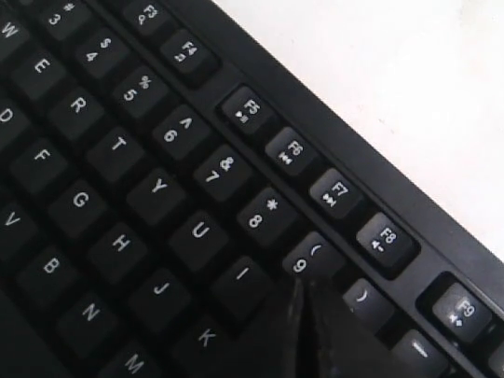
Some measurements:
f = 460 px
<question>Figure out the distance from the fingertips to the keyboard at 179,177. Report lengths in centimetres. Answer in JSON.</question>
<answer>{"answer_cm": 6.0}</answer>
